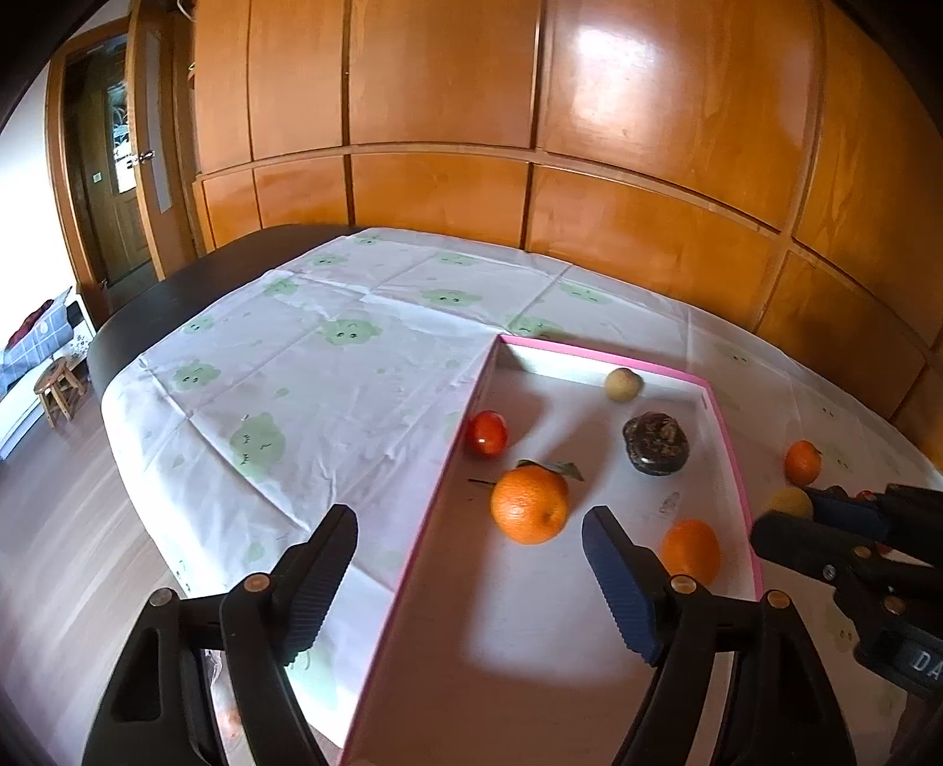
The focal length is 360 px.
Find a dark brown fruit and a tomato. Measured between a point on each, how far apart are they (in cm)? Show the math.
Dark brown fruit: at (656, 443), depth ~ 21.2 cm
Tomato: at (488, 433), depth ~ 21.5 cm
Difference across the image ~ 11.0 cm
Depth difference = 21.5 - 21.2 = 0.3 cm
Distance = sqrt(difference across the image**2 + depth difference**2) = sqrt(11.0**2 + 0.3**2) = 11.0 cm
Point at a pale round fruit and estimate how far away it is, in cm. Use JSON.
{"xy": [623, 385], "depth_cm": 25.9}
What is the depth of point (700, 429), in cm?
25.1
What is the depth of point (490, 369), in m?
0.270
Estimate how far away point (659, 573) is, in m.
0.075
